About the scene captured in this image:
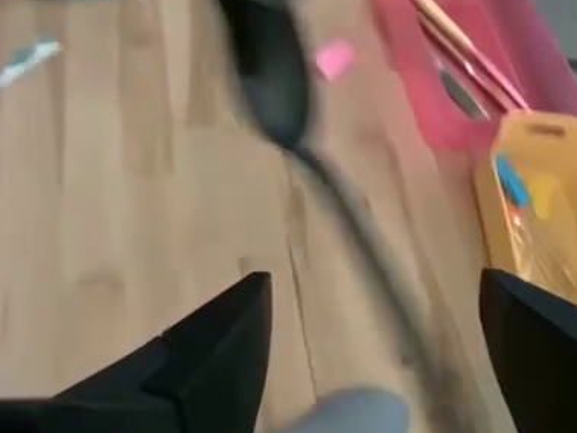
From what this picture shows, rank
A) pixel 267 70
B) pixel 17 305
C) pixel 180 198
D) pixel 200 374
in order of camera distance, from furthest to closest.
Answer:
pixel 180 198 → pixel 17 305 → pixel 267 70 → pixel 200 374

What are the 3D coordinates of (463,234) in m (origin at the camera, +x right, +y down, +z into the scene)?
(0.175, 0.018, 0.483)

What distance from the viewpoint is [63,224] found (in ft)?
1.313

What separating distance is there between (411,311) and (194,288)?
188mm

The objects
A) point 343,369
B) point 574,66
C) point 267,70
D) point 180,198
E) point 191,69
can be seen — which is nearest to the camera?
point 267,70

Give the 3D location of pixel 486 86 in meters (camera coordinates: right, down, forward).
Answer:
(0.239, -0.157, 0.576)

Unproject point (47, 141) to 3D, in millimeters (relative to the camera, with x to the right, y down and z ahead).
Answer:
(-196, -62, 427)

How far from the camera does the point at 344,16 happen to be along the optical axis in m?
0.579

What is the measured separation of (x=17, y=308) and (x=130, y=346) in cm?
8.1

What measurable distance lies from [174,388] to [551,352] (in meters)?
0.057

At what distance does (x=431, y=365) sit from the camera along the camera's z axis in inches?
16.38

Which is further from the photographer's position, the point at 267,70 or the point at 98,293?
the point at 98,293

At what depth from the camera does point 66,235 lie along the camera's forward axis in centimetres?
39.7

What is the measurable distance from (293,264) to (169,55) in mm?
240

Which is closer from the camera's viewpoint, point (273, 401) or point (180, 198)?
point (273, 401)

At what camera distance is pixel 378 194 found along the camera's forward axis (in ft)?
1.575

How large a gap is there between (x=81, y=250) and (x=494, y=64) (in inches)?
20.22

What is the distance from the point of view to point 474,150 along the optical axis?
0.522 meters

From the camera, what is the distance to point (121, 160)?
0.434m

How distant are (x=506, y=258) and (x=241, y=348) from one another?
0.412 meters

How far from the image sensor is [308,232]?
44.6 centimetres

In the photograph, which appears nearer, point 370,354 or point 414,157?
point 370,354

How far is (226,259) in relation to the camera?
41.7 cm
